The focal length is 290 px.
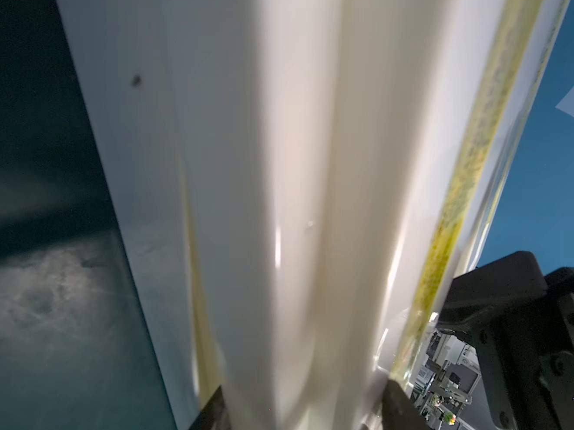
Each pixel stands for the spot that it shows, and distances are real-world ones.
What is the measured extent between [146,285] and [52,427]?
64 millimetres

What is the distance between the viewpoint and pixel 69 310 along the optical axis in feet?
0.355

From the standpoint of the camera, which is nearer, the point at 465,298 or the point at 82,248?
the point at 82,248

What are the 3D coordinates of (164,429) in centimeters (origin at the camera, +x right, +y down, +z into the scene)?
(-6.8, 11.2, 16.8)

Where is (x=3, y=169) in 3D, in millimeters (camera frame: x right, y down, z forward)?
(-74, -11, 83)

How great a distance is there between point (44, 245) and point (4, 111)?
3.8 centimetres

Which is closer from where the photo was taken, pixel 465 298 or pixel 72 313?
pixel 72 313

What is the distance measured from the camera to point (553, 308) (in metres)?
0.130

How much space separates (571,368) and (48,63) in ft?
0.706

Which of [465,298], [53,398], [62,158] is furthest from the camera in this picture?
[465,298]

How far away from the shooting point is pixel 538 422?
0.428 ft

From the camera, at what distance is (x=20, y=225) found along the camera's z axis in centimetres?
9.0

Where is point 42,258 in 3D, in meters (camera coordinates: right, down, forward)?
(-0.076, 0.013, 0.097)

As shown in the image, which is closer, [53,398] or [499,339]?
[53,398]

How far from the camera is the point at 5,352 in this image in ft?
0.325

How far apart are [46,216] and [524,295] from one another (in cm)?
18.5

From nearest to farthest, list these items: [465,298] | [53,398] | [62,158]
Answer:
1. [62,158]
2. [53,398]
3. [465,298]

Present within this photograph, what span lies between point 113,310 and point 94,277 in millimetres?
17

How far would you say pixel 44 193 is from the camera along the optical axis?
91 mm

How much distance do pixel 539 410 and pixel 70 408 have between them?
0.209 meters

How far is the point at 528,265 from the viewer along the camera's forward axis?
0.125m

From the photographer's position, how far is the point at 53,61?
82mm

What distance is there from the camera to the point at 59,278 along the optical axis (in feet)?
0.336
